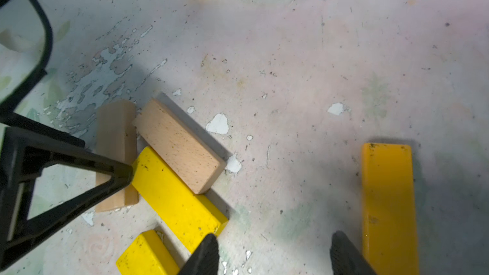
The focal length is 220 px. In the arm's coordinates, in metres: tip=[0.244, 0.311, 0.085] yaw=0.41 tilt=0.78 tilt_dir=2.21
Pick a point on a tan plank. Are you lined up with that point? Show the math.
Tan plank: pixel (187, 155)
Spot straight below the gripper: (290, 219)
Error right in the image: about -0.081 m
Error up in the image: about 0.043 m
Image right, in the arm's axes = (cos(yaw), sin(yaw)) = (cos(0.41), sin(0.41)) = (0.917, 0.399)
Image up, in the arm's axes = (-sin(yaw), cos(yaw)) = (-0.399, 0.917)
Move = error right * image right + error up * image up = -0.081 * (0.917, 0.399) + 0.043 * (-0.399, 0.917) = (-0.091, 0.007) m
New position = tip + move = (0.244, 0.311) + (-0.091, 0.007) = (0.153, 0.318) m
Distance to move = sqrt((-0.091)^2 + 0.007^2) = 0.091 m
Lined up (within 0.02 m)? 0.091 >= 0.02, so no
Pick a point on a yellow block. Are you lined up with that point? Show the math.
Yellow block: pixel (187, 211)
Spot straight below the gripper: (290, 219)
Error right in the image: about -0.076 m
Error up in the image: about 0.004 m
Image right, in the arm's axes = (cos(yaw), sin(yaw)) = (cos(0.41), sin(0.41)) = (0.917, 0.399)
Image up, in the arm's axes = (-sin(yaw), cos(yaw)) = (-0.399, 0.917)
Move = error right * image right + error up * image up = -0.076 * (0.917, 0.399) + 0.004 * (-0.399, 0.917) = (-0.071, -0.027) m
New position = tip + move = (0.244, 0.311) + (-0.071, -0.027) = (0.173, 0.284) m
Distance to move = sqrt((-0.071)^2 + (-0.027)^2) = 0.076 m
Lined up (within 0.02 m)? 0.076 >= 0.02, so no
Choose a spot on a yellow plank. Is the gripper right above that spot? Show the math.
Yellow plank: pixel (148, 269)
Spot straight below the gripper: (290, 219)
Error right in the image: about -0.104 m
Error up in the image: about -0.034 m
Image right, in the arm's axes = (cos(yaw), sin(yaw)) = (cos(0.41), sin(0.41)) = (0.917, 0.399)
Image up, in the arm's axes = (-sin(yaw), cos(yaw)) = (-0.399, 0.917)
Move = error right * image right + error up * image up = -0.104 * (0.917, 0.399) + (-0.034) * (-0.399, 0.917) = (-0.082, -0.073) m
New position = tip + move = (0.244, 0.311) + (-0.082, -0.073) = (0.162, 0.238) m
Distance to move = sqrt((-0.082)^2 + (-0.073)^2) = 0.110 m
Lined up (within 0.02 m)? 0.110 >= 0.02, so no
